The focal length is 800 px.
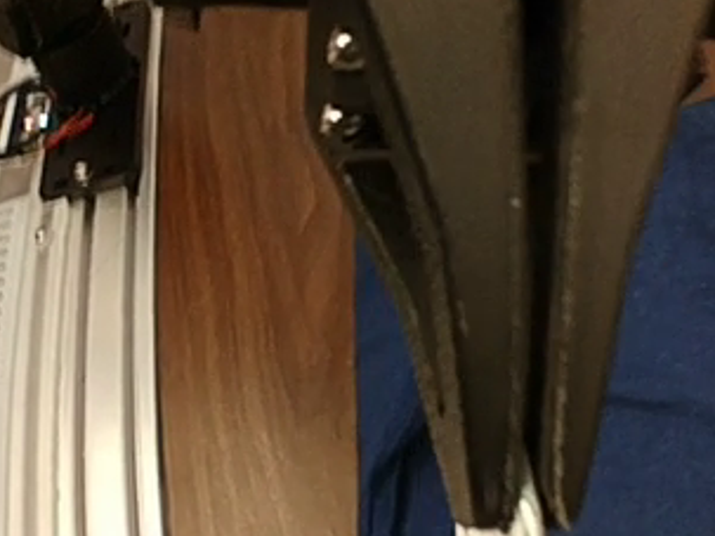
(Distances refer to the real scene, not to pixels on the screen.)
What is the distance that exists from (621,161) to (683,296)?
0.315 meters

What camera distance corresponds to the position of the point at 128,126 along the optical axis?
50.0 cm

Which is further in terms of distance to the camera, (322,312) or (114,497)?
(322,312)

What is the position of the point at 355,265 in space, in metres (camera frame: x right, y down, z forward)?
(-0.001, -0.001, 0.414)

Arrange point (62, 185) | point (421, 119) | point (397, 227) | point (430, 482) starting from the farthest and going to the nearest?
point (62, 185)
point (430, 482)
point (397, 227)
point (421, 119)

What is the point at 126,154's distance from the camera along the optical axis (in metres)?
0.485

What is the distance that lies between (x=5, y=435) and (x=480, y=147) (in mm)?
390

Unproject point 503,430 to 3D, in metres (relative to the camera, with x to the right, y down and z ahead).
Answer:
(0.016, 0.018, 0.087)

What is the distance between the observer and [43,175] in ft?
1.612

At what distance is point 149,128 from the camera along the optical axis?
1.689ft

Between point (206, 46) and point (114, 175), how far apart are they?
0.435 feet

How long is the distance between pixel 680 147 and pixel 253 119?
259 millimetres

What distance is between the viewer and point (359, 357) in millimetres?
383

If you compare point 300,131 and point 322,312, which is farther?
point 300,131

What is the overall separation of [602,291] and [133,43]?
53.1 cm

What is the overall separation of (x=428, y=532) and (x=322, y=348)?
0.109m

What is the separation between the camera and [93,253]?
46.0 centimetres

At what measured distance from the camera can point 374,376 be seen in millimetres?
372

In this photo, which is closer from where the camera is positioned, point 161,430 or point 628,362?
point 628,362

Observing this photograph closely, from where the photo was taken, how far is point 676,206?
40.0cm

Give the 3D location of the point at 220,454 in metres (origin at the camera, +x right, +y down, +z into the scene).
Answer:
(-0.066, 0.088, 0.373)

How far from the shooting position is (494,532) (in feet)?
0.322

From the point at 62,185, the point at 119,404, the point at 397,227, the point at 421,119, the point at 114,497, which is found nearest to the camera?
the point at 421,119
